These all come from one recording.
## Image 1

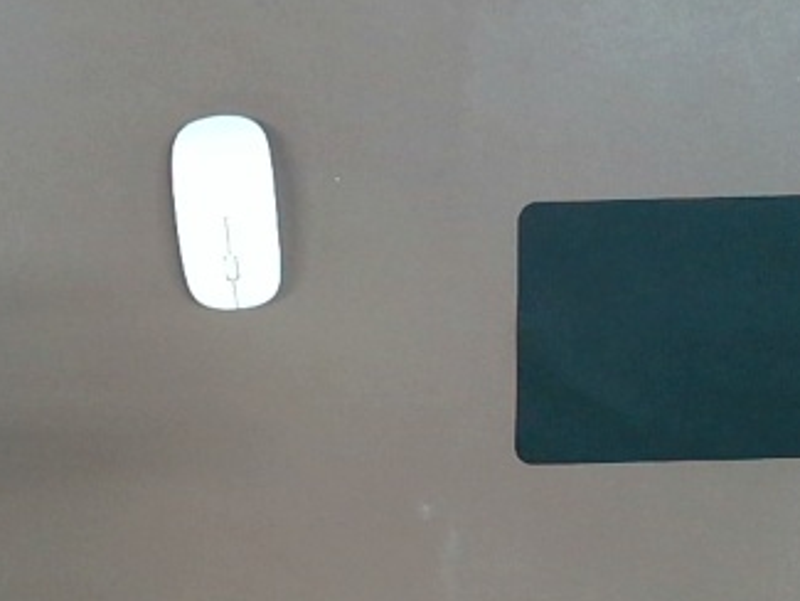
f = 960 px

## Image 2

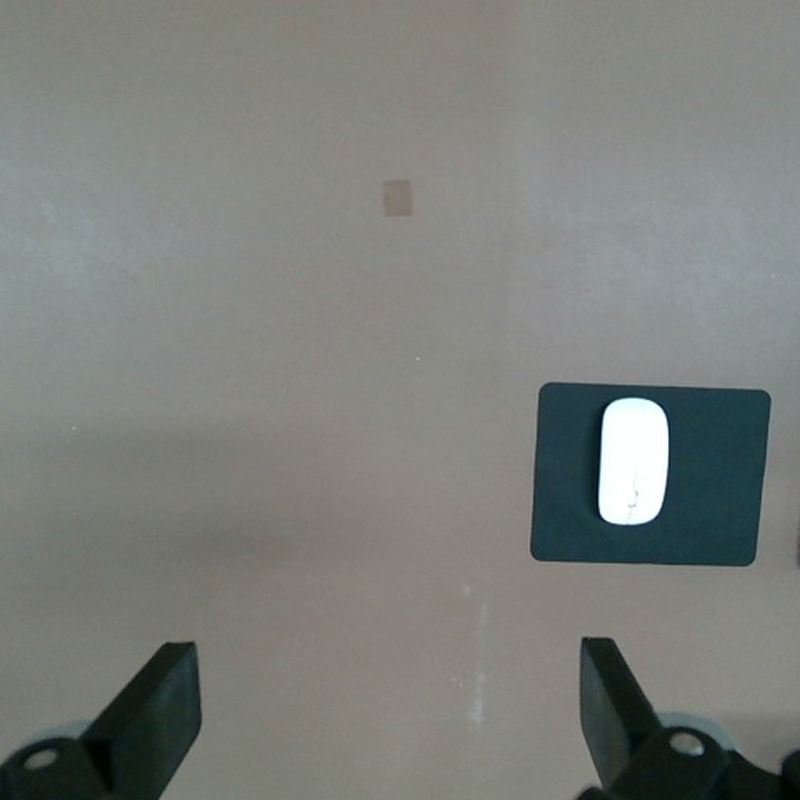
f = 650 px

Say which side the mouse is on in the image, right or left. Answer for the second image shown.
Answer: Right.
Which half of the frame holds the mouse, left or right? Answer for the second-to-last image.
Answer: Left.
